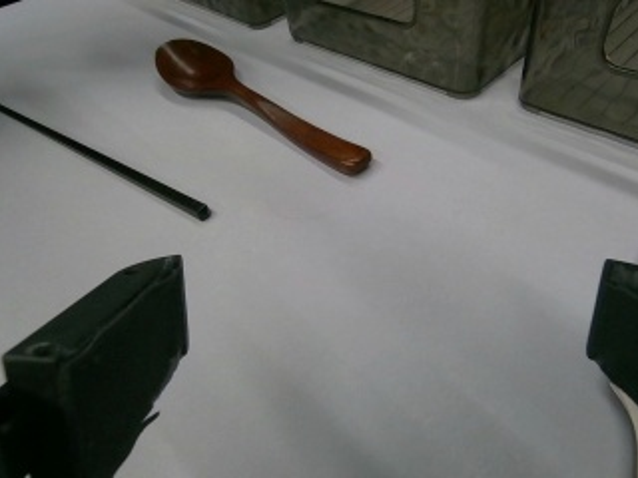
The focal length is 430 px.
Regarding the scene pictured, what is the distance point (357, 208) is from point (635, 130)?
0.123 metres

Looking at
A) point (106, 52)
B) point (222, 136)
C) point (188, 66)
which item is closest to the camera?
point (222, 136)

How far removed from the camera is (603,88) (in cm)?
17.6

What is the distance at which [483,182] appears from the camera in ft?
0.592

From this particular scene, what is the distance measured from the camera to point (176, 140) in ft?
0.799

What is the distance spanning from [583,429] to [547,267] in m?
0.055

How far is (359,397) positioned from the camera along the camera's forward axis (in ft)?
0.432

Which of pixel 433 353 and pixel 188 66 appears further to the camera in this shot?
pixel 188 66

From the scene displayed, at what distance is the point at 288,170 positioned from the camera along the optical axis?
0.685ft

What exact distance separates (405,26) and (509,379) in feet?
0.589

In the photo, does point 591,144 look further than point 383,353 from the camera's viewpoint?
Yes

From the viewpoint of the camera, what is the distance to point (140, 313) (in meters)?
0.066

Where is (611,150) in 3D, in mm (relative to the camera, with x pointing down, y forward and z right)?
(-38, 180, 126)

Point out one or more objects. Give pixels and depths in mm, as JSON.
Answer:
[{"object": "spoon", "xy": [262, 104], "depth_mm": 237}]

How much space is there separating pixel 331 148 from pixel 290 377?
0.354 feet

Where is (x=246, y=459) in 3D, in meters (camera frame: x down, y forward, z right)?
(0.064, 0.126, -0.021)

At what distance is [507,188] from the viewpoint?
0.577 ft

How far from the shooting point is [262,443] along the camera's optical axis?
0.128 m
